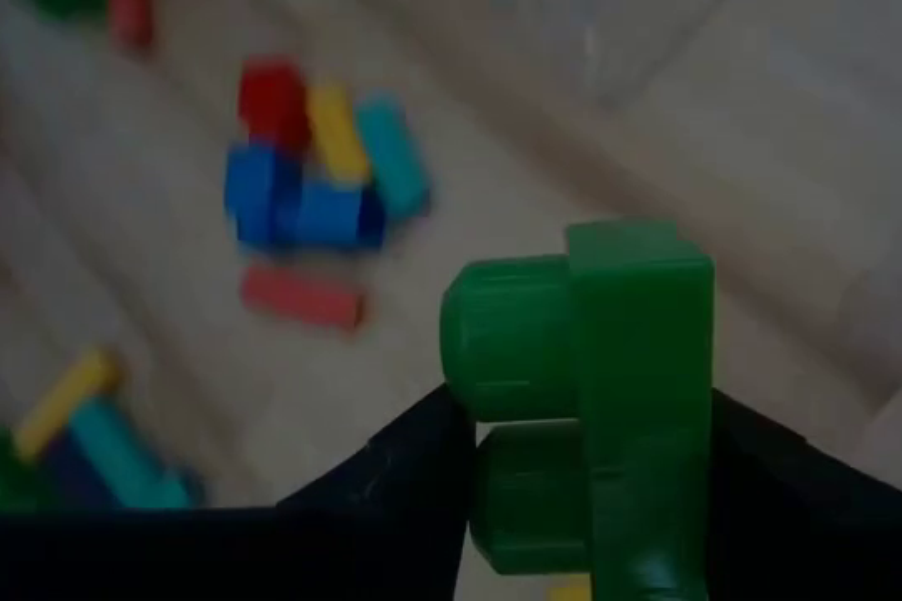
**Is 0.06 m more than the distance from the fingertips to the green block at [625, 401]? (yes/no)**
Yes.

